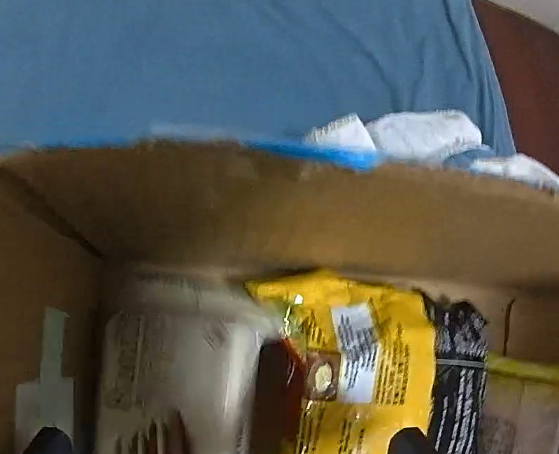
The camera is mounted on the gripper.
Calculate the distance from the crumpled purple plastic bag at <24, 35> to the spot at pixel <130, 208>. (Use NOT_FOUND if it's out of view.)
NOT_FOUND
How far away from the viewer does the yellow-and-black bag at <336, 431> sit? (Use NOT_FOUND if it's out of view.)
approximately 13 cm
